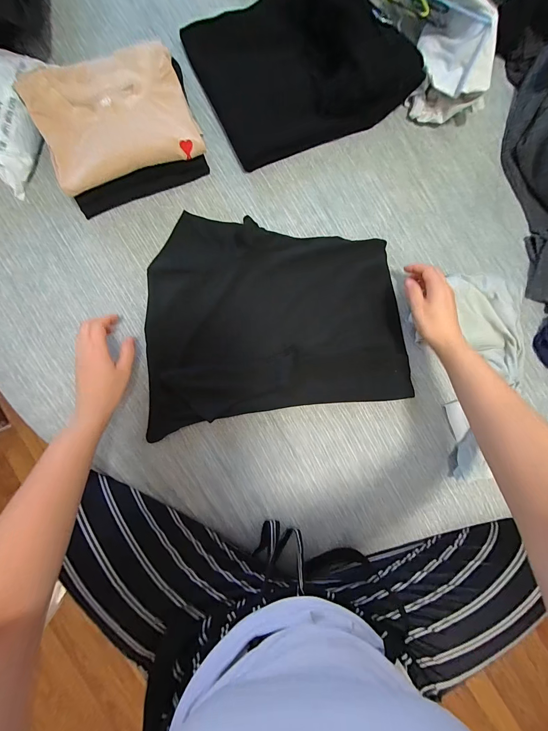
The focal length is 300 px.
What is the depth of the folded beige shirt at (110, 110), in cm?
44.1
